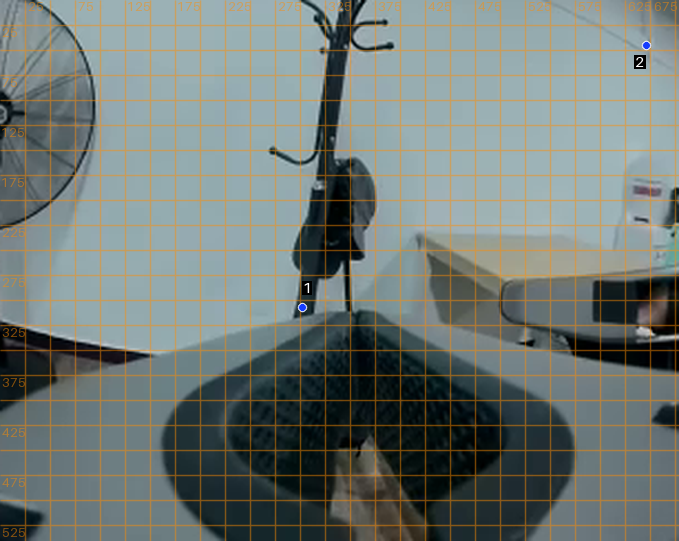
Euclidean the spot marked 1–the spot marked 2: 10 ft
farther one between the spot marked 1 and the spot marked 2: The spot marked 2
